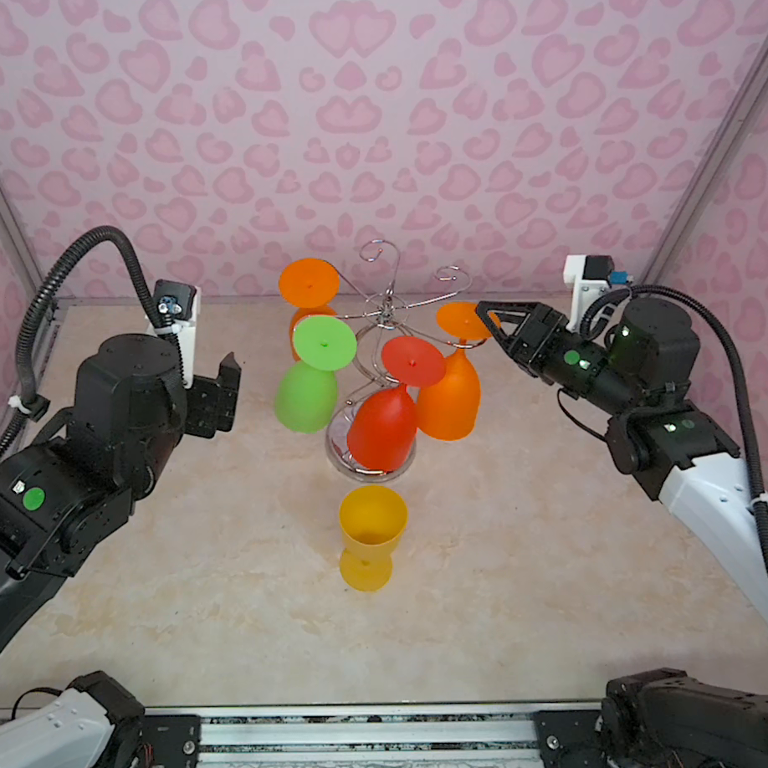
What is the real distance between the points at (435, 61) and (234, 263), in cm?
50.2
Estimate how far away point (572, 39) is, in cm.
89.7
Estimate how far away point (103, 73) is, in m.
0.92
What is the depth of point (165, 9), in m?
0.86
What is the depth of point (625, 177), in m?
1.07
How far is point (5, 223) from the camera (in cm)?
109.0
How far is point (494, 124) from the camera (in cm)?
99.6
